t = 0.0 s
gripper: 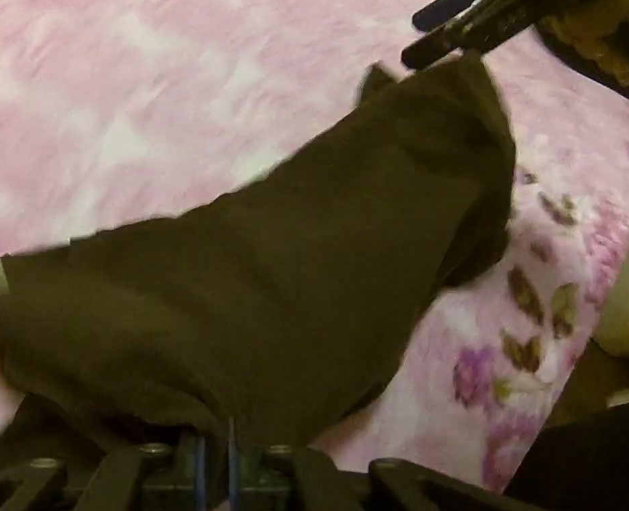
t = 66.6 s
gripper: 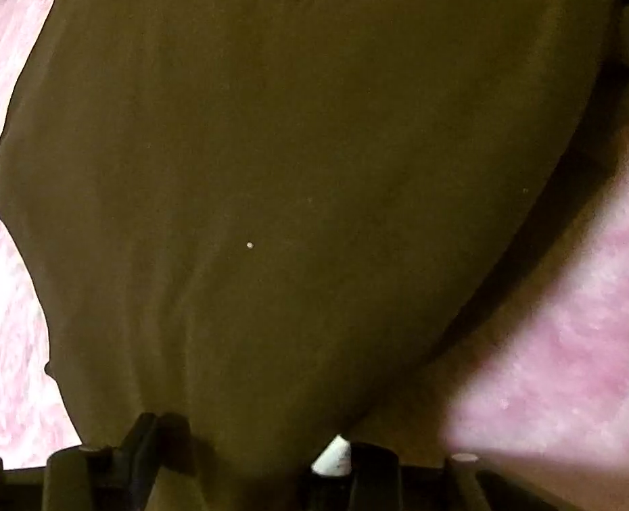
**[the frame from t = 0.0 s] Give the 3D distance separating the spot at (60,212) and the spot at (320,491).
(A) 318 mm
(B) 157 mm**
A

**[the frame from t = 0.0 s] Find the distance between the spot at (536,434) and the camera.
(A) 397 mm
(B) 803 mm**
A

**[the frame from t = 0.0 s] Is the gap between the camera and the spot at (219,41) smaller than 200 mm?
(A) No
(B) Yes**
A

